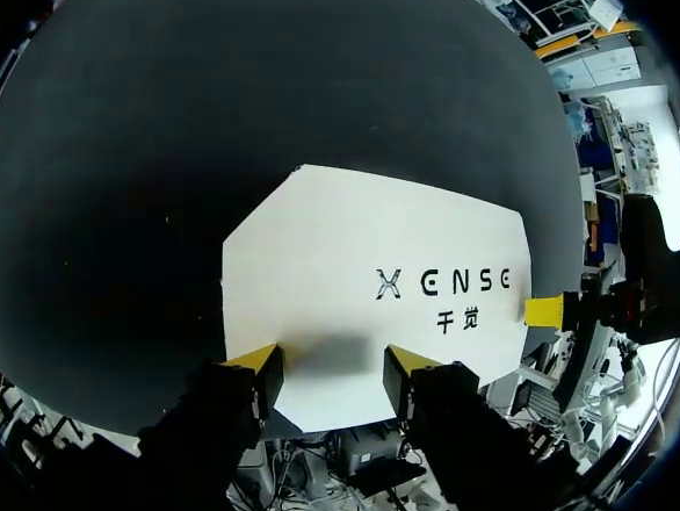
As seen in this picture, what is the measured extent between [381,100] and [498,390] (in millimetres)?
1903

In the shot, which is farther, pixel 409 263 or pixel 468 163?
pixel 468 163

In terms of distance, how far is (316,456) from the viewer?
0.815 metres

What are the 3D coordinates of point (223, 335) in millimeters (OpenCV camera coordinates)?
(-75, 51, 139)

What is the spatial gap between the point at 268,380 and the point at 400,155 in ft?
0.561

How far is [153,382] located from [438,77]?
364 millimetres

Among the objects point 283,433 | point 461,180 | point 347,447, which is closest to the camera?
point 283,433

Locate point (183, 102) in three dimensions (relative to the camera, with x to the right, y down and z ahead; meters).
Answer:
(-0.105, -0.105, 0.118)

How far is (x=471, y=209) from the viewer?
0.160m

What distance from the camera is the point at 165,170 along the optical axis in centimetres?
12.0

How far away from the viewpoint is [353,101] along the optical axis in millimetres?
157

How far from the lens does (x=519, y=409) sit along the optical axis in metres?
1.145

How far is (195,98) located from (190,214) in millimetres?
84

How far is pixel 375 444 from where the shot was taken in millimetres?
762

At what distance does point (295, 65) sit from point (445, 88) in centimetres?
14.8

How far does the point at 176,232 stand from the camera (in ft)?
0.413

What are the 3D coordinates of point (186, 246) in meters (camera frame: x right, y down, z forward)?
(-0.094, -0.006, 0.129)

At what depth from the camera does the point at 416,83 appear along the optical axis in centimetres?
17.5

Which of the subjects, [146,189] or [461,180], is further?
[461,180]

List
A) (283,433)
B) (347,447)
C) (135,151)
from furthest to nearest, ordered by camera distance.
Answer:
(347,447) > (283,433) > (135,151)

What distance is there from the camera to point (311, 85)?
0.146 metres

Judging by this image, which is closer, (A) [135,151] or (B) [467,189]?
(A) [135,151]

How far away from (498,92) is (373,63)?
20.1cm
